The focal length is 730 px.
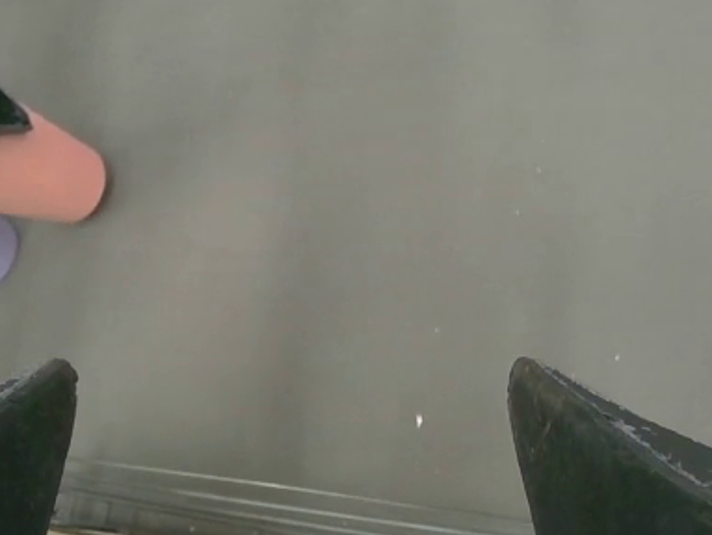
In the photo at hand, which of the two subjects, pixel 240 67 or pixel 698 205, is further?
pixel 240 67

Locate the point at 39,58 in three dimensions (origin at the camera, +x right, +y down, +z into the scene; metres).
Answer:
(-0.290, -0.192, 0.650)

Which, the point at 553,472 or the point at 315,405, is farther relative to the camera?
the point at 315,405

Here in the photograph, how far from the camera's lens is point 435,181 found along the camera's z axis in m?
0.45

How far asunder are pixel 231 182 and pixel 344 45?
0.12 m

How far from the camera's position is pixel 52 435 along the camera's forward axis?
0.13 meters

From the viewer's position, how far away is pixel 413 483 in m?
0.39

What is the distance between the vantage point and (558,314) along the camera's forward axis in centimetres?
39.2

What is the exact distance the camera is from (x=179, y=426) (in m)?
0.46

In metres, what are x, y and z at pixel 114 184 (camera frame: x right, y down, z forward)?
(-0.188, -0.064, 0.557)

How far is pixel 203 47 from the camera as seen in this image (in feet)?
1.86

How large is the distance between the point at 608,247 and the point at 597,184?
38 mm

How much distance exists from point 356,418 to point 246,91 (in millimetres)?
259

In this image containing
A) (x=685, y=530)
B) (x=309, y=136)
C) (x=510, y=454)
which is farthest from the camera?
(x=309, y=136)

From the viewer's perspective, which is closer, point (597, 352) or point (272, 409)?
point (597, 352)

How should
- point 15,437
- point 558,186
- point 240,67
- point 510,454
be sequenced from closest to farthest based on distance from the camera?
1. point 15,437
2. point 510,454
3. point 558,186
4. point 240,67

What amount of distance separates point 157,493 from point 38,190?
0.695 feet

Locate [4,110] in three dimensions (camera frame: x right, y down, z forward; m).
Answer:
(-0.209, -0.094, 0.420)

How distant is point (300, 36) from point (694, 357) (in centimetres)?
34.0

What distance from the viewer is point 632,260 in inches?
15.23

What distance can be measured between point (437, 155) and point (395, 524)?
21.8cm

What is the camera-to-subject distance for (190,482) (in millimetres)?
444

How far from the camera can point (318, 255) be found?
0.46 metres
